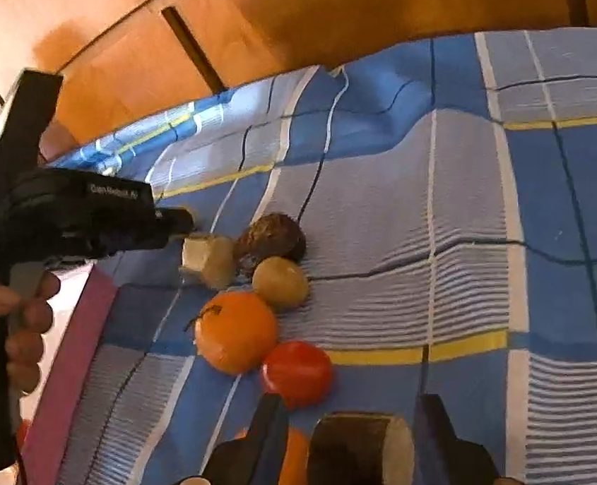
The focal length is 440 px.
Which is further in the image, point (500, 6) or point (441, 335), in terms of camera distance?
point (500, 6)

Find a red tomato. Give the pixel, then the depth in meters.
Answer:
(296, 370), 0.168 meters

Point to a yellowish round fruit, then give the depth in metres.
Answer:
[280,283], 0.213 metres

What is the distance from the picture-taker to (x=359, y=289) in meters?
0.208

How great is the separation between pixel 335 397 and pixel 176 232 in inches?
6.67

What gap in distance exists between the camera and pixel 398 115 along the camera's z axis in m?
0.291

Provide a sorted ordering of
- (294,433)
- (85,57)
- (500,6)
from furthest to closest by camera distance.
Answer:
(85,57) → (500,6) → (294,433)

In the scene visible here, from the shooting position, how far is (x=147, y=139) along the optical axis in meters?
0.536

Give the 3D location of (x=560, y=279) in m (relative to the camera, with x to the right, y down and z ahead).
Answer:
(0.108, 0.013, 0.156)

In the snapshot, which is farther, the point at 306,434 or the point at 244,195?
the point at 244,195

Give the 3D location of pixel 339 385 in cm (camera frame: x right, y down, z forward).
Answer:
(1.7, 6.0, 17.6)

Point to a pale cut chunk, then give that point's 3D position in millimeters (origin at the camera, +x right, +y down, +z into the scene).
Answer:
(209, 260), at (-51, 9, 245)

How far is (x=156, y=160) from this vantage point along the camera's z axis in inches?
17.70

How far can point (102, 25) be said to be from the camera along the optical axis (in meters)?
0.442

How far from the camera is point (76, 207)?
0.188 m

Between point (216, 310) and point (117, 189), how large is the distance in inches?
3.25

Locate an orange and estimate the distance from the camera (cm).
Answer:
[292, 478], 12.9 cm

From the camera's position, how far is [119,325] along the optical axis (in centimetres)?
28.3

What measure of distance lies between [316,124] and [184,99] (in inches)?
9.84

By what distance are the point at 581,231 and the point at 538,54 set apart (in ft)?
0.574

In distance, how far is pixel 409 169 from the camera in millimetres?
240
